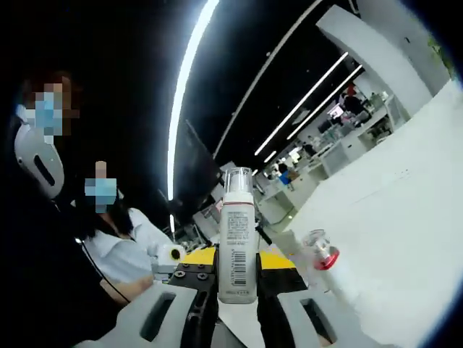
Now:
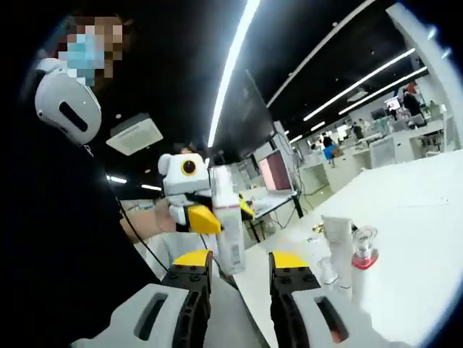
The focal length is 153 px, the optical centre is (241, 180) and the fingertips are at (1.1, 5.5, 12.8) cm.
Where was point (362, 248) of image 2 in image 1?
[316, 250]
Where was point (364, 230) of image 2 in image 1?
[313, 234]
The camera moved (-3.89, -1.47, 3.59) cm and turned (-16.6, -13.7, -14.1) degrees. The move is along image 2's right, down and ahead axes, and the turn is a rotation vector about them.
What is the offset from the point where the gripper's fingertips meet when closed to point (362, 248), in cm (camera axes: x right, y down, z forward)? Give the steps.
Match in image 1: (316, 250)
Lens distortion: too large to triangulate
Depth: about 14.5 cm
Right of the camera: about 16.8 cm
Down from the camera: about 9.3 cm
Offset = (right, down, depth) - fingertips = (16.8, 9.3, 14.5) - (1.1, 5.5, 12.8) = (15.7, 3.8, 1.7) cm
If I closed now, would that point be between the fingertips? no
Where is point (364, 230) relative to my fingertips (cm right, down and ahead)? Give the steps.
Match in image 1: (313, 234)
Lens distortion: too large to triangulate
Depth: about 15.8 cm
Right of the camera: about 17.7 cm
Down from the camera: about 7.2 cm
Offset = (right, down, depth) - fingertips = (17.7, 7.2, 15.8) - (1.1, 5.5, 12.8) = (16.6, 1.7, 3.0) cm
If I closed now, would that point be between the fingertips? no
